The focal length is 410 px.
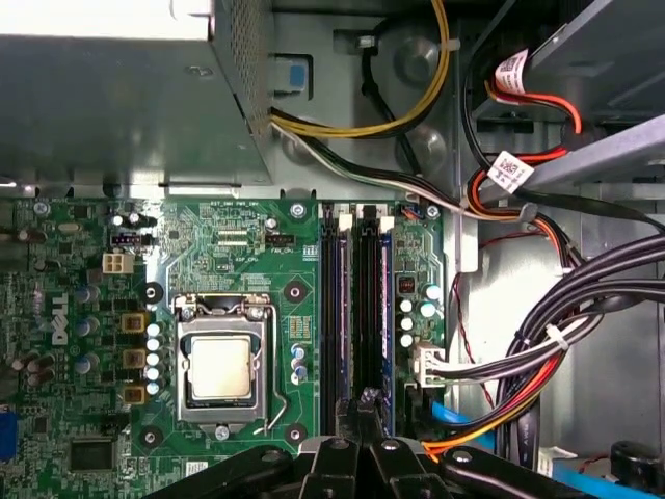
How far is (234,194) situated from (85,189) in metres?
0.081

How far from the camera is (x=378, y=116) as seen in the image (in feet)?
0.772

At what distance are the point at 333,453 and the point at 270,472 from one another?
16 mm

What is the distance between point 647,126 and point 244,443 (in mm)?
215

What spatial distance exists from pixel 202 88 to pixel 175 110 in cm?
1.9

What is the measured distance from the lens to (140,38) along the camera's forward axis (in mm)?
79

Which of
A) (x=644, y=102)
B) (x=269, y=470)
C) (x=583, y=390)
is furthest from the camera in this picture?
(x=583, y=390)

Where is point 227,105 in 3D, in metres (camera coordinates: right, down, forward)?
(-0.029, -0.041, 0.112)

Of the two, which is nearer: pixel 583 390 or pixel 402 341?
pixel 402 341

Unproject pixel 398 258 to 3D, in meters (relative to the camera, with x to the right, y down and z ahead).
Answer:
(0.036, 0.002, 0.224)

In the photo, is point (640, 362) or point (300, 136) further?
point (640, 362)

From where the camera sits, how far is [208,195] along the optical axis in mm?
222

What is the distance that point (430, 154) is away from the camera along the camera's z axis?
237mm

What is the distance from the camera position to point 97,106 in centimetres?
11.2

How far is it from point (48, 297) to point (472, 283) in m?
0.233

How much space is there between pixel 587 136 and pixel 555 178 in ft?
0.084

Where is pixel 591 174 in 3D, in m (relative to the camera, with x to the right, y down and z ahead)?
(0.083, -0.026, 0.130)

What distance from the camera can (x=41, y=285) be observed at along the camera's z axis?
212 millimetres

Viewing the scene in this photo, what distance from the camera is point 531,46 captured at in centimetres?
16.5

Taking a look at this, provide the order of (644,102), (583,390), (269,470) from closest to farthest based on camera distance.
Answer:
1. (269,470)
2. (644,102)
3. (583,390)

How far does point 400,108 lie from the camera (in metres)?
0.237

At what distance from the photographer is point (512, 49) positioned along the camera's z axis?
170 millimetres
